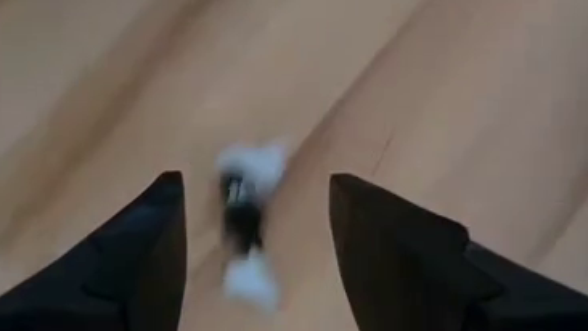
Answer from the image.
In the plane normal to the approach direction, the tool must move to align with the small black-and-white trinket near (243, 224) by 0.001 metres left and 0.066 metres down.
Along where the gripper points, the separation between its tips and the small black-and-white trinket near (243, 224) is 0.096 metres.
